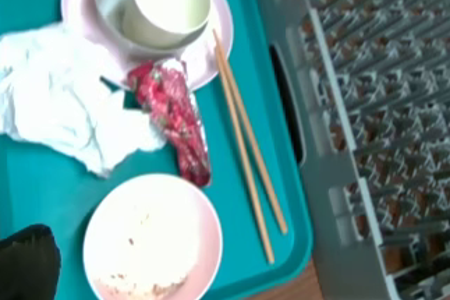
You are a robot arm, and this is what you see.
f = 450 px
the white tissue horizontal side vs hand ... left
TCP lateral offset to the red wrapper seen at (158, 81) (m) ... left 0.115
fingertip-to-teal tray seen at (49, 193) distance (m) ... 0.369
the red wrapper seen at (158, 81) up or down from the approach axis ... down
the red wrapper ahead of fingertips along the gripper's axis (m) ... 0.330
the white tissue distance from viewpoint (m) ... 0.389
